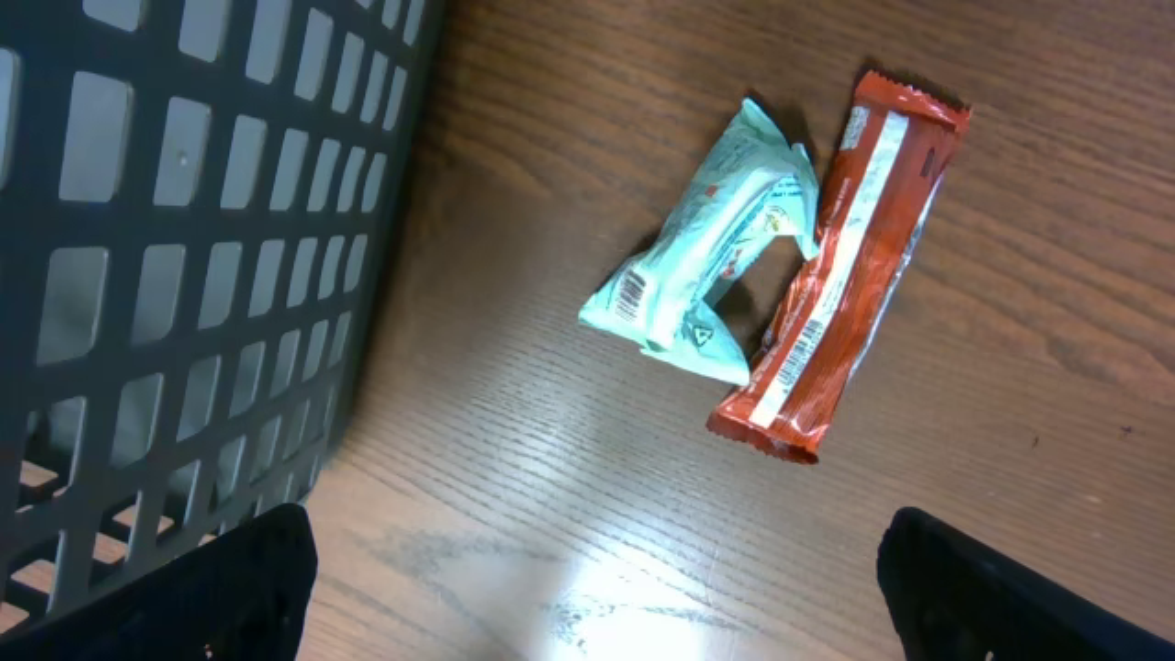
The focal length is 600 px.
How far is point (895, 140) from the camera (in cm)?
24.7
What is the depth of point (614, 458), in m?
0.312
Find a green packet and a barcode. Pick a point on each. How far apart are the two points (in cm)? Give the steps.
Green packet: at (748, 201), depth ~ 23.9 cm
Barcode: at (630, 283), depth ~ 26.1 cm
Offset in the image plane ~ 5.5 cm
Depth offset = 26.1 - 23.9 = 2.2 cm
Straight-line distance = sqrt(offset in the image plane**2 + depth offset**2) = sqrt(5.5**2 + 2.2**2) = 5.9 cm
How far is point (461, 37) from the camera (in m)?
0.293
